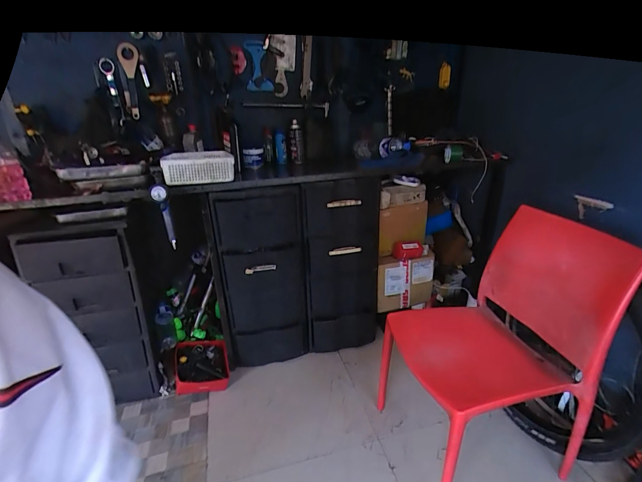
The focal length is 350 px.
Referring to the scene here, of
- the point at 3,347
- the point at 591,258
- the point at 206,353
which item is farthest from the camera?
the point at 206,353

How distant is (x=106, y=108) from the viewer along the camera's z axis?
1.287 m

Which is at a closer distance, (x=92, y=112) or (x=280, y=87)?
(x=92, y=112)

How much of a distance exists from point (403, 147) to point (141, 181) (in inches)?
38.52

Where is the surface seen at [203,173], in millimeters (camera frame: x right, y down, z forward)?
(-403, -231, 1195)

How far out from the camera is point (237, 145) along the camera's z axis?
143.0 cm

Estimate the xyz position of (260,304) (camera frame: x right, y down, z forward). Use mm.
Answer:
(-244, 256, 1400)

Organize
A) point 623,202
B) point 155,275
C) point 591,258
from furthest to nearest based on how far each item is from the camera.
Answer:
point 155,275 > point 623,202 > point 591,258

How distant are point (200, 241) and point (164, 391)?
64.7 centimetres

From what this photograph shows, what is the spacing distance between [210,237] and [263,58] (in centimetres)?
82.2

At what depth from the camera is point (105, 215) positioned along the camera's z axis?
47.53 inches

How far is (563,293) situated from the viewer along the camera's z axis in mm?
1016

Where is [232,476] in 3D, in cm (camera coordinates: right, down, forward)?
(-29.3, 77.5, 114.3)

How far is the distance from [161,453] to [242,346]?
45.8 cm

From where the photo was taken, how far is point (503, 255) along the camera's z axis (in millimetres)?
1139

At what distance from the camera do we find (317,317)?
1.532 m

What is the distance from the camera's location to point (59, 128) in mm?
1296

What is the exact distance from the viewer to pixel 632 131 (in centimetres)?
100.1

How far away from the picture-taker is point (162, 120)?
1375 mm

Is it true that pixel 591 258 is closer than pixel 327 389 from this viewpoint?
Yes

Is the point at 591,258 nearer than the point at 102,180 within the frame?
Yes

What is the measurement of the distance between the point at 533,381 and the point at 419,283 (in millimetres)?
715

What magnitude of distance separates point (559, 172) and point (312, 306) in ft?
3.461
